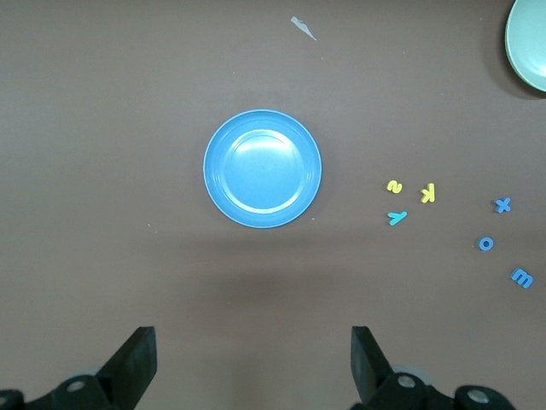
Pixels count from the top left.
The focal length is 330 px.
Query: Give me the range from the camera to the point at column 282, row 344. Use mm. Leave out the unit.
Result: 618
Query: Measure how far the point at column 495, row 90 and the point at column 150, row 147 are from each other. Use mm. Leave out the unit.
Result: 600
Query: What distance separates the point at column 495, row 90 from the camera (mm)? Leave out the unit.
Result: 561
Query: How far back from the lens is the point at column 181, row 282 (mm)? Leave out the unit.
Result: 602
Query: Guess how far the point at column 177, row 161 is from the lens. Use mm. Leave out the unit.
Result: 573
Query: Camera-to-point at column 197, row 131 range (mm)? Leave out the unit.
Result: 567
